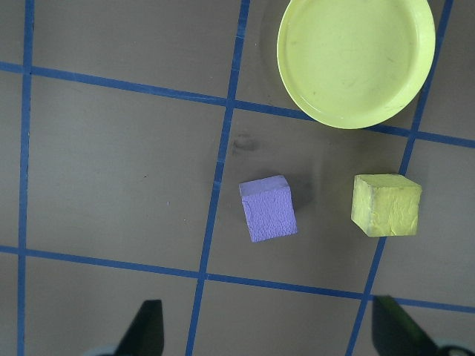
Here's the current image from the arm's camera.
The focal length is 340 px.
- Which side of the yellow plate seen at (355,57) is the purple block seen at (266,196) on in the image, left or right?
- left
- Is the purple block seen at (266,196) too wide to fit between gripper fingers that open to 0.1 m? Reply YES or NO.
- NO
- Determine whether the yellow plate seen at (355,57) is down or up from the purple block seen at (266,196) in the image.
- up
